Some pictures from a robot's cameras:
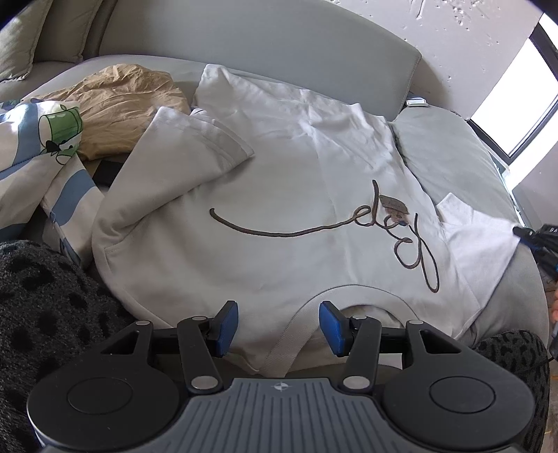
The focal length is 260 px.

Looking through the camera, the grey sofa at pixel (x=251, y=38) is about 19 inches away.
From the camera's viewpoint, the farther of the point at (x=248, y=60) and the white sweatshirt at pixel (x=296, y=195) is the point at (x=248, y=60).
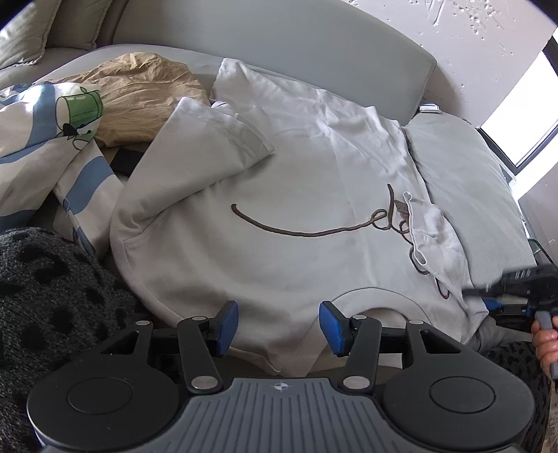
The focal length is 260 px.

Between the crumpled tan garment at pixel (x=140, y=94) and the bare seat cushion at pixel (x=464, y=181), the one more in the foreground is the crumpled tan garment.
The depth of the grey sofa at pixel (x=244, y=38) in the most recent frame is 19 inches.
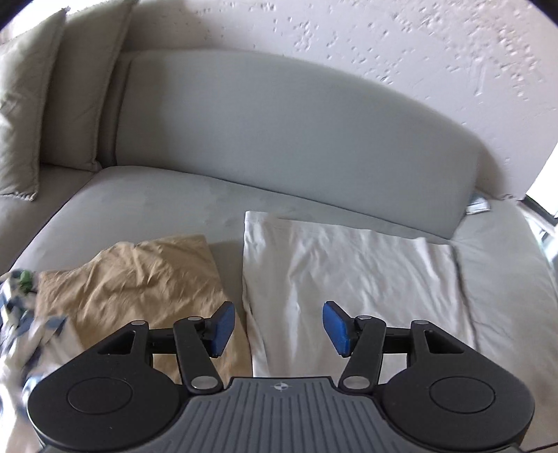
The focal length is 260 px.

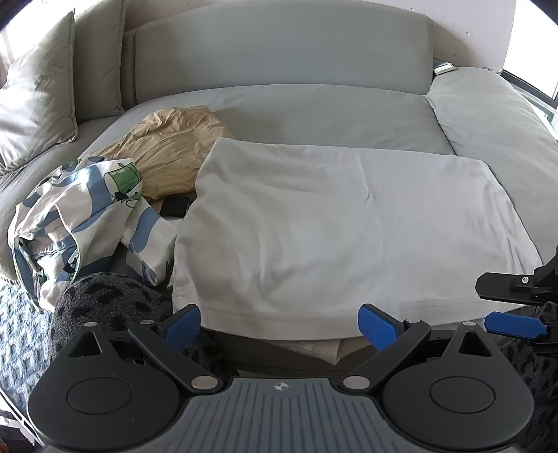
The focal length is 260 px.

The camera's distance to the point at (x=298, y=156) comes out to 12 inches.
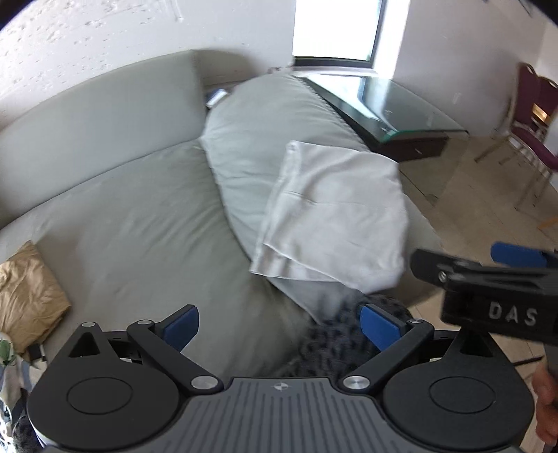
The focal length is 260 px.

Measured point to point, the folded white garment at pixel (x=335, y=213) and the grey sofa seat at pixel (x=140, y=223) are 14 inches apart.
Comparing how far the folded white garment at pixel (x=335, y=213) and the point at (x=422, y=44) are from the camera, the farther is the point at (x=422, y=44).
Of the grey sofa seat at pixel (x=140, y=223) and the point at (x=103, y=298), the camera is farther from the grey sofa seat at pixel (x=140, y=223).
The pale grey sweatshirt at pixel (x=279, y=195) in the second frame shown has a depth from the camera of 10 inches.
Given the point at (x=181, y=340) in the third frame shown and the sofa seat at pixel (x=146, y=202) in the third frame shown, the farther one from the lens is the sofa seat at pixel (x=146, y=202) in the third frame shown.
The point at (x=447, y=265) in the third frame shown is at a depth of 17 inches.
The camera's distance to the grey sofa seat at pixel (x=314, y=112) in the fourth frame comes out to 17 inches.
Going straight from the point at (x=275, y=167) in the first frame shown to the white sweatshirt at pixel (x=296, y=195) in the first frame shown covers 2 inches.
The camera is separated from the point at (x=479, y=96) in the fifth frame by 44 inches.
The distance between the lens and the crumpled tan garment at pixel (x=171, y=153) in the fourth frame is 13 inches.
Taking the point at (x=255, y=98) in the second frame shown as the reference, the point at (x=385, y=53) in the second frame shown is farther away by 4 inches.
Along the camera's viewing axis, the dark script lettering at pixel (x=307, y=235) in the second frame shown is 9 inches out.
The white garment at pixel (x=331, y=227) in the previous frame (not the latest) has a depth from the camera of 10 inches.
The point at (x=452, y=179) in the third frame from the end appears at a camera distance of 19 inches.
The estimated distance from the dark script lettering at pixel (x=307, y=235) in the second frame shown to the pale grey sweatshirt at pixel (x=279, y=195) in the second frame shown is 2 inches.
